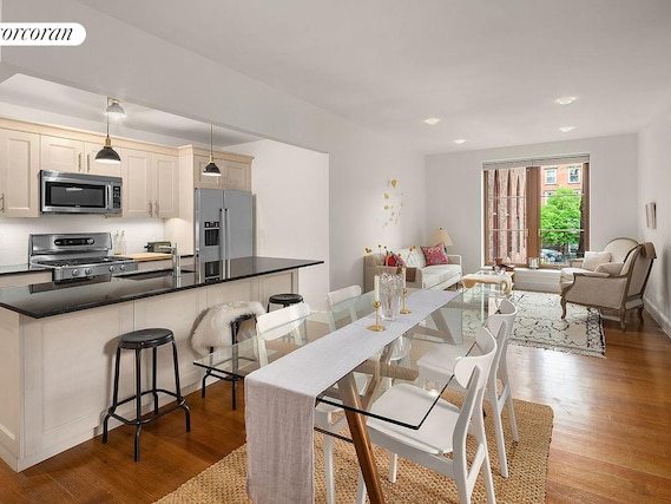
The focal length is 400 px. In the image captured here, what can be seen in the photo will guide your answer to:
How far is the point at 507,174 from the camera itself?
751cm

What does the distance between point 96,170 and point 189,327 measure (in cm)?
274

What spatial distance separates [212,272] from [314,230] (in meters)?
1.99

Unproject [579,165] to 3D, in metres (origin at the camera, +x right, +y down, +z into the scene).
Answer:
(4.23, -1.50, 6.94)

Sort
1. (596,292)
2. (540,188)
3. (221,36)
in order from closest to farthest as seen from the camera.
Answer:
(221,36)
(596,292)
(540,188)

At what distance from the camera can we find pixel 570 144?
671 cm

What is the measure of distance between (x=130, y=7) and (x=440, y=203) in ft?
21.1

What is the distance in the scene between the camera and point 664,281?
4.57 m

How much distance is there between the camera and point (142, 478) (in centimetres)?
204

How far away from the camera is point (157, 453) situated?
2256mm

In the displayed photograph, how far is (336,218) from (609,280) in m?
3.25

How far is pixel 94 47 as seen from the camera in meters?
2.42

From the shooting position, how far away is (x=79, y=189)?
4.38 m

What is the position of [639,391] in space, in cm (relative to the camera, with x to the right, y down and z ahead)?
(228, 104, 300)

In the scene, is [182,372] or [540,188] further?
[540,188]

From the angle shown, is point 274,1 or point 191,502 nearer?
point 191,502

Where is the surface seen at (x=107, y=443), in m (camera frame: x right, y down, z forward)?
(-1.35, 1.13, 2.37)

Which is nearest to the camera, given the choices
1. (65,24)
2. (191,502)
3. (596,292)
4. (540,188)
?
(191,502)

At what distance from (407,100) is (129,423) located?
3.90 m

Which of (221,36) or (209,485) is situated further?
(221,36)

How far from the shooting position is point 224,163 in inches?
220

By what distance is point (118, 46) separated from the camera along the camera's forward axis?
2.55 m

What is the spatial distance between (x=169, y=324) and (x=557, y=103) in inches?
183
